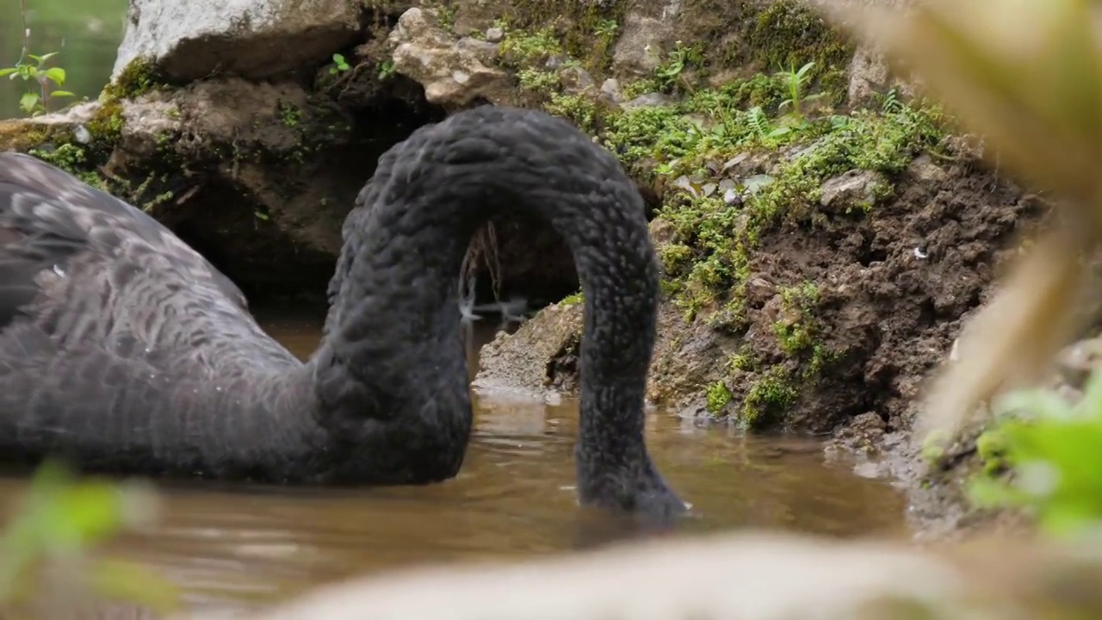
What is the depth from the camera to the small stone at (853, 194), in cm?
661.7
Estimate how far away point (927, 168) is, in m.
6.53
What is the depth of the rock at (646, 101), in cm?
861.7
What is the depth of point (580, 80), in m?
8.62
